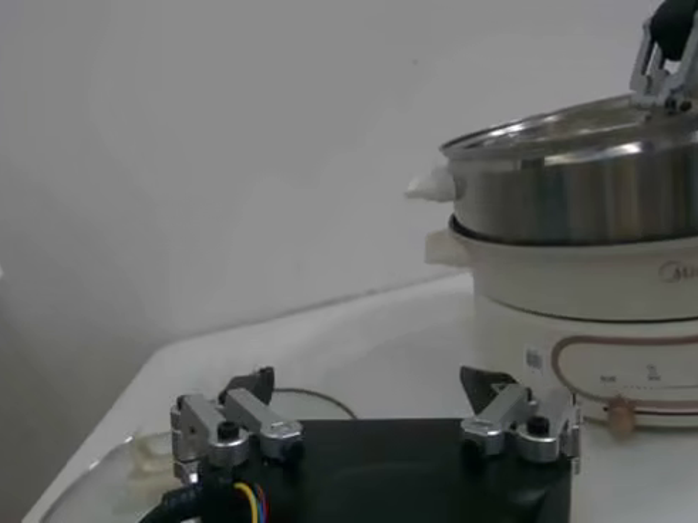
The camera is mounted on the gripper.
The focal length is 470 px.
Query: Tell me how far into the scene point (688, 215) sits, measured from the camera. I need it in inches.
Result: 11.0 in.
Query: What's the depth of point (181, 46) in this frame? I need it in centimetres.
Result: 63.9 cm.
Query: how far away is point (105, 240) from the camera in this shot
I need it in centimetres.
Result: 70.6 cm.
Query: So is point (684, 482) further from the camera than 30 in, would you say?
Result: No.
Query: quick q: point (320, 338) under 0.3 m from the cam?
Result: No.
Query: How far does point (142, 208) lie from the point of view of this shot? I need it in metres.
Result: 0.696 m.
